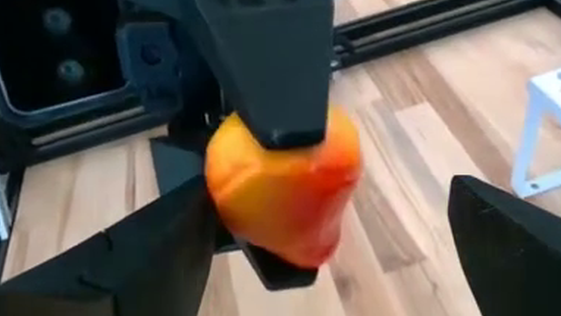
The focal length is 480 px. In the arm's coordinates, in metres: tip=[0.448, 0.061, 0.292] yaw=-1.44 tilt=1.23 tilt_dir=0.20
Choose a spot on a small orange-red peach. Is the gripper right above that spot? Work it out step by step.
Small orange-red peach: at (281, 187)
Where the gripper would land: (335, 193)
Offset right in the image ≈ -0.009 m
Offset up in the image ≈ -0.013 m
Image right, in the arm's axes = (cos(yaw), sin(yaw)) = (cos(-1.44), sin(-1.44)) = (0.130, -0.991)
Image up, in the arm's axes = (-sin(yaw), cos(yaw)) = (0.991, 0.130)
Move = offset right × image right + offset up × image up = -0.009 × (0.130, -0.991) + (-0.013) × (0.991, 0.130) = (-0.014, 0.007) m
Goal = tip + move = (0.448, 0.061) + (-0.014, 0.007) = (0.434, 0.068) m
Length of the move = √((-0.014)² + 0.007²) = 0.016 m
Lined up (within 0.02 m)? 0.016 < 0.02, so yes
